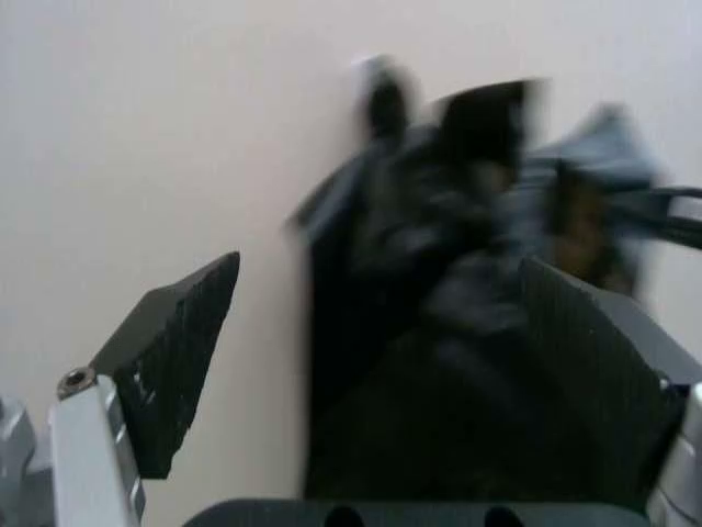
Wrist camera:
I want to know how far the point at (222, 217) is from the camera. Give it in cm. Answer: Approx. 34.5 cm
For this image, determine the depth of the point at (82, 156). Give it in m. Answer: Approx. 0.302 m
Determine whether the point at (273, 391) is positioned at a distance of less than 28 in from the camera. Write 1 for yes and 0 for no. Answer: 1
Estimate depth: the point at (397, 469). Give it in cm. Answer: Approx. 31.2 cm
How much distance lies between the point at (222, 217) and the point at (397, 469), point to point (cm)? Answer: Approx. 23.9 cm
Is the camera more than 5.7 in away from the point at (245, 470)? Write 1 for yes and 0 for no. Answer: 1
